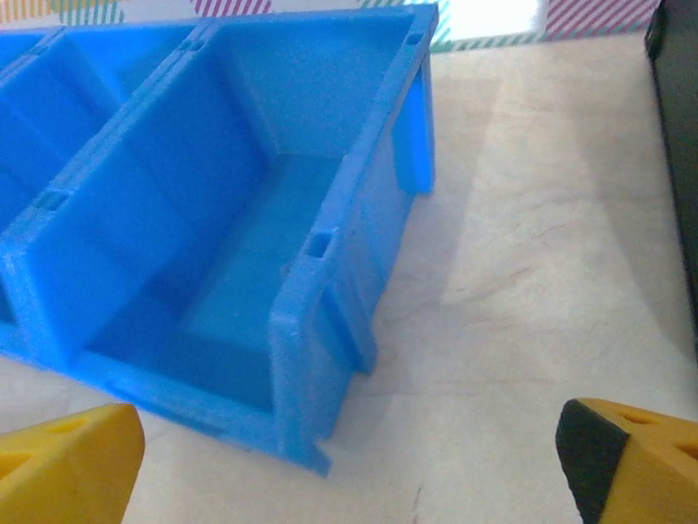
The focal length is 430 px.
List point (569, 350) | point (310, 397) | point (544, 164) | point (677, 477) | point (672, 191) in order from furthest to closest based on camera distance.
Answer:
1. point (544, 164)
2. point (672, 191)
3. point (569, 350)
4. point (310, 397)
5. point (677, 477)

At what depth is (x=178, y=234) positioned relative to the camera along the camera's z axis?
10.72 inches

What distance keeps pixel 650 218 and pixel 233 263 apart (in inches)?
10.61

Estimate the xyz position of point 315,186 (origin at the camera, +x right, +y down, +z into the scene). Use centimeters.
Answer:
(-2.2, -6.0, 33.1)

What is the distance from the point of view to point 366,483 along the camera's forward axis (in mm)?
209

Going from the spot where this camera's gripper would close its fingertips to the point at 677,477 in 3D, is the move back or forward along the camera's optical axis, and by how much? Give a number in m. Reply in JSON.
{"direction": "back", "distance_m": 0.031}

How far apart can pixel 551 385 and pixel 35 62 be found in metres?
0.395

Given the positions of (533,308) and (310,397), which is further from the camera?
(533,308)

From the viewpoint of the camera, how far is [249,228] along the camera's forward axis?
32.2 centimetres

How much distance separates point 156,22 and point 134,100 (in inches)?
3.99

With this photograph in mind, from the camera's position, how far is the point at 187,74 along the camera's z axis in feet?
0.855

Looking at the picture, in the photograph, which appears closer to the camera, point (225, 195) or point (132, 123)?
point (132, 123)

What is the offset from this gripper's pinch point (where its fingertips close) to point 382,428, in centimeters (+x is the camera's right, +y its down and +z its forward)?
(1.8, 5.0, 12.9)

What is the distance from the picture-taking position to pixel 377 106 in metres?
0.193

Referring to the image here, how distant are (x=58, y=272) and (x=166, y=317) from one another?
7.9cm

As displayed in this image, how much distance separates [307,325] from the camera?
0.146 meters

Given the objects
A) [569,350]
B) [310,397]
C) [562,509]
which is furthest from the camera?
[569,350]

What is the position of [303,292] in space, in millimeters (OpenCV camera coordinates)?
(-14, 10, 145)

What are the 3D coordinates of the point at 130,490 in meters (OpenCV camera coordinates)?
(-0.045, 0.048, 0.089)

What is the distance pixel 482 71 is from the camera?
1.229 ft

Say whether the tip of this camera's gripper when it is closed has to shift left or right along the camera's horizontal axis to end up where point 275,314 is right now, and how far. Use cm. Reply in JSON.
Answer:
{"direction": "left", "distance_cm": 2.4}

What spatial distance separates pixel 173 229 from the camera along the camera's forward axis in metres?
0.269

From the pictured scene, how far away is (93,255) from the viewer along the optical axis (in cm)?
22.2

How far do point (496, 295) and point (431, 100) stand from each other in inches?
4.80

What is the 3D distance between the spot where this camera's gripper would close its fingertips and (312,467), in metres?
0.100

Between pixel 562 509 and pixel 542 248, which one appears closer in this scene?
pixel 562 509

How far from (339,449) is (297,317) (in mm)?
113
